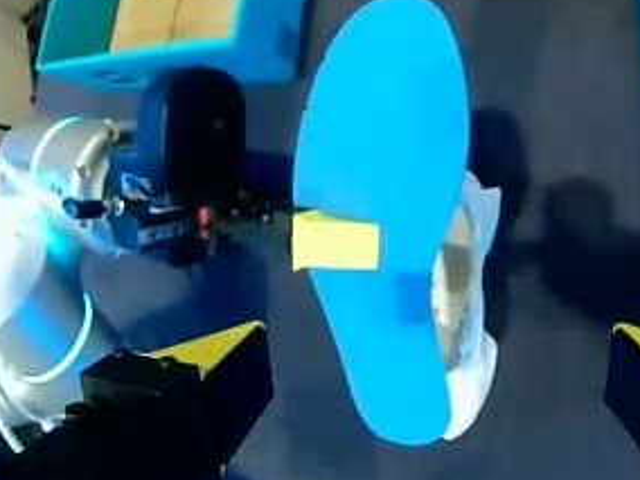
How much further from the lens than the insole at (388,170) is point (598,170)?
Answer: 20.9 cm.
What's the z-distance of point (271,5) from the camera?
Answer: 47.2 cm.
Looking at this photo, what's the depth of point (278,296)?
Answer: 58.3 cm.
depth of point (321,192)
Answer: 23.5 cm.
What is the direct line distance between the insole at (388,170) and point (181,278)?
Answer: 49.1 cm.
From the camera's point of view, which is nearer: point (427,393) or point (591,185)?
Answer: Point (427,393).
